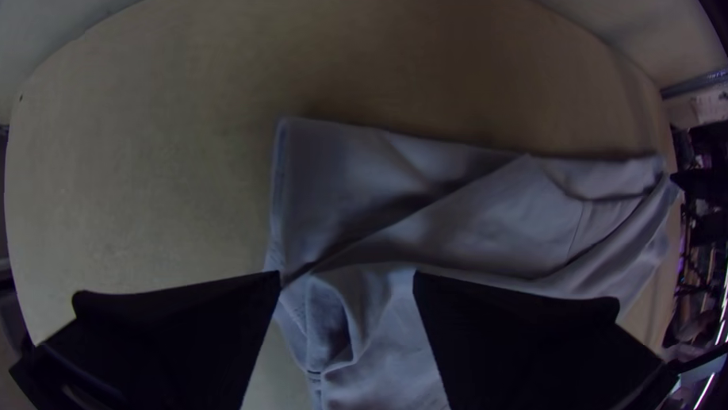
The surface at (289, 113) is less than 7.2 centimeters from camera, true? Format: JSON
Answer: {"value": false}
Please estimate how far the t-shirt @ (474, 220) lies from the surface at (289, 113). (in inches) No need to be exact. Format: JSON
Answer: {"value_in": 5}
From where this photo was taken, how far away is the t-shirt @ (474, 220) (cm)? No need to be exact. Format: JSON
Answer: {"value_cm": 15}
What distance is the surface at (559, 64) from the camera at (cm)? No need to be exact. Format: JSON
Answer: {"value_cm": 20}
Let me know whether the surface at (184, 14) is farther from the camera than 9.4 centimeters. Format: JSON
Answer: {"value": true}
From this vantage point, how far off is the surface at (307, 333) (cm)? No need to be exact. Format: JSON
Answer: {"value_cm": 13}
